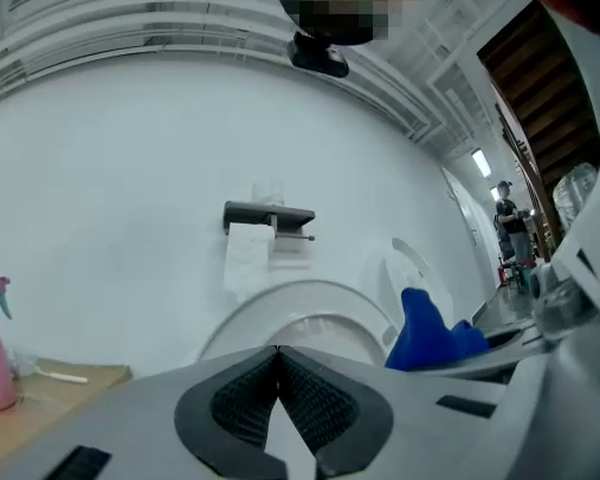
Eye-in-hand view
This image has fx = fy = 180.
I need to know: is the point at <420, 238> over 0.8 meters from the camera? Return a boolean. true
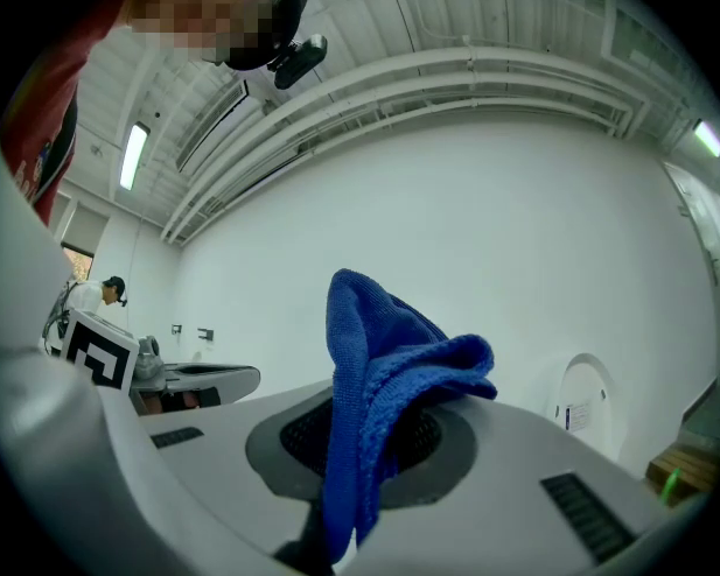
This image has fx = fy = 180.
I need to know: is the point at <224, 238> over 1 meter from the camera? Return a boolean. true
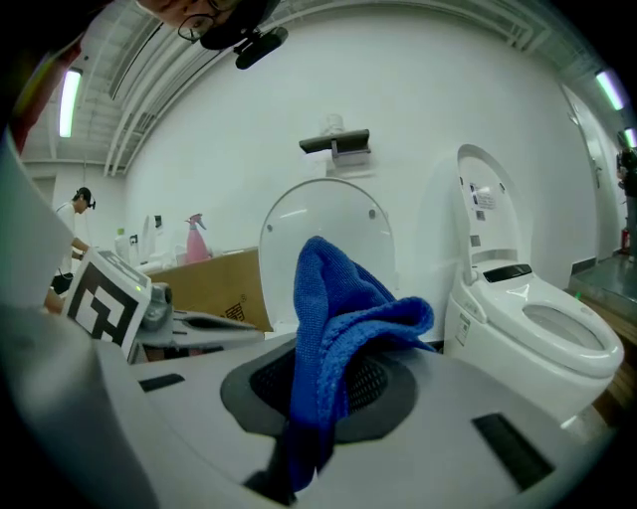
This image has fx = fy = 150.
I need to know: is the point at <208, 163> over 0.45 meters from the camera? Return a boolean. true
